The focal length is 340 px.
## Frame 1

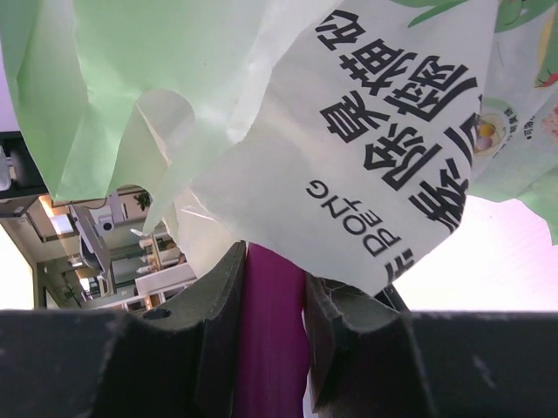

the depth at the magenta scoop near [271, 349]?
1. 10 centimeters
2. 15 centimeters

1

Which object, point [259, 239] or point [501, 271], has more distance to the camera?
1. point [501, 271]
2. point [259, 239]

1

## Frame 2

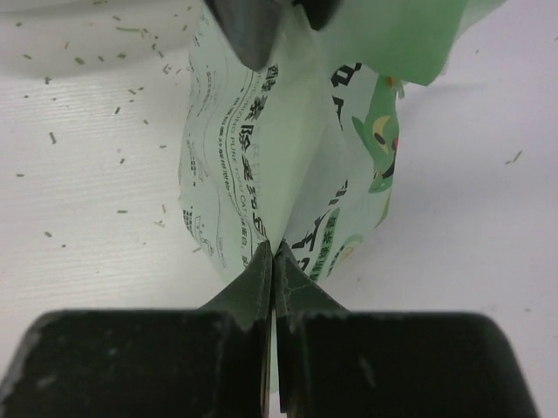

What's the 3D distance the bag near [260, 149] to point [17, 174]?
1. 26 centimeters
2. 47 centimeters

1

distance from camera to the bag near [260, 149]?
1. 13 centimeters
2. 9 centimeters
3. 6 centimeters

1

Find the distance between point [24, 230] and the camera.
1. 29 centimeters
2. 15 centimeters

1

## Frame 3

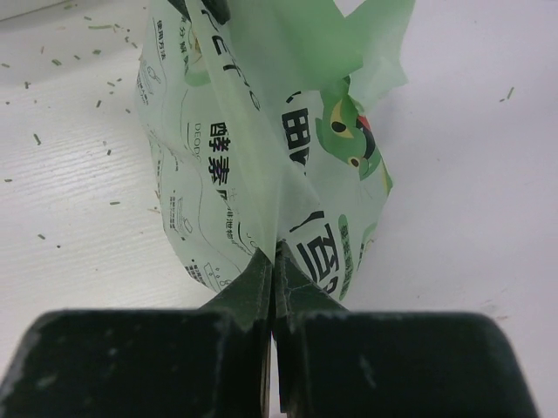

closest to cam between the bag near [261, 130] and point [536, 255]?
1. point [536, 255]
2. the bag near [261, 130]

2

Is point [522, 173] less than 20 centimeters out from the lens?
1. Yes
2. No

2

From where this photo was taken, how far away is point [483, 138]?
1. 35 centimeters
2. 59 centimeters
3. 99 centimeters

1

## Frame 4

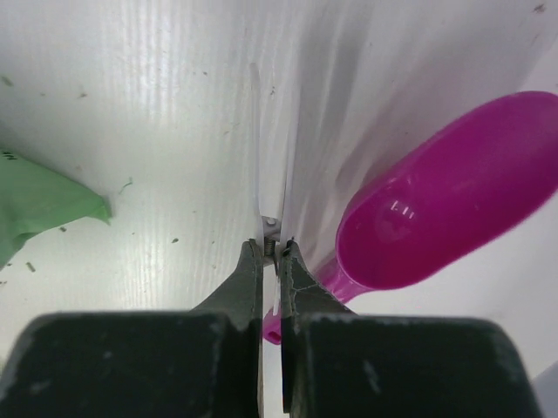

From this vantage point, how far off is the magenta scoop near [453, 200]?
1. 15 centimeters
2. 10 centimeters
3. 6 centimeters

1

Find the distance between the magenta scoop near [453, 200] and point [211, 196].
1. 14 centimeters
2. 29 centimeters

1

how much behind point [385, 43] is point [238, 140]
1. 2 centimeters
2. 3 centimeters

2

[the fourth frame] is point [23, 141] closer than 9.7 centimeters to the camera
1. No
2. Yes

1

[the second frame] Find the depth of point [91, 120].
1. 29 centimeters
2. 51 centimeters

1

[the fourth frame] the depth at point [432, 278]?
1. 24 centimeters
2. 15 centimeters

1

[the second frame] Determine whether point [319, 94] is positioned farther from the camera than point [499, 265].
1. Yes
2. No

2

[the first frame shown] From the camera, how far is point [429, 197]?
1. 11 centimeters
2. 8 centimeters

1

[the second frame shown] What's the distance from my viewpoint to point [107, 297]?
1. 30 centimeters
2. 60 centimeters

1

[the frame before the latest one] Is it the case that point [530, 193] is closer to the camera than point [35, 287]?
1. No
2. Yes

1

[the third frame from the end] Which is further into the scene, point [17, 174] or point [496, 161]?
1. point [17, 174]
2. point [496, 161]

2

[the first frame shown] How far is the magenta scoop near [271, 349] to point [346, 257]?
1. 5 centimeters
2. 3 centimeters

2

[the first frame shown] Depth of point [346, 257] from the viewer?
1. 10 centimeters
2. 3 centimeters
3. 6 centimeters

1

